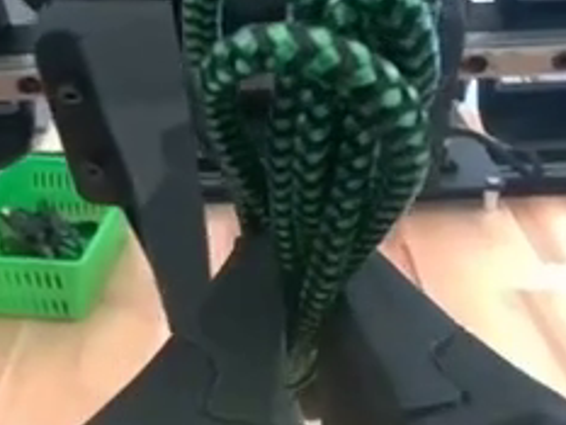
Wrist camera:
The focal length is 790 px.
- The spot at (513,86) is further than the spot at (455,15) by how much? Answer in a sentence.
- The spot at (513,86) is 43 mm farther back.
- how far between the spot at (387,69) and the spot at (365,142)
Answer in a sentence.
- I'd say 8 mm.
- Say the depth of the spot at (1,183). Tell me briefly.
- Maybe 608 mm.
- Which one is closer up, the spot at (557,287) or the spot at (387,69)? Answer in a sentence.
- That would be the spot at (387,69).
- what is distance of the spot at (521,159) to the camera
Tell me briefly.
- Somewhere near 716 mm.
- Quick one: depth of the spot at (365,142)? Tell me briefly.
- Estimated at 84 mm.
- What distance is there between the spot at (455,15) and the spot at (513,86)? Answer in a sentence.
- That's roughly 49 mm.
